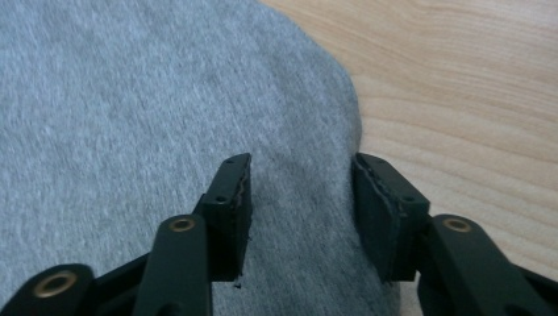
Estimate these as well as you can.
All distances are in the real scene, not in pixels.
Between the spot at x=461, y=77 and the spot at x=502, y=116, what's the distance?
Looks like 0.9 inches.
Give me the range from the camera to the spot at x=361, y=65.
Its depth is about 5.2 inches.
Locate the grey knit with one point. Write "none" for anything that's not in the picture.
x=133, y=99
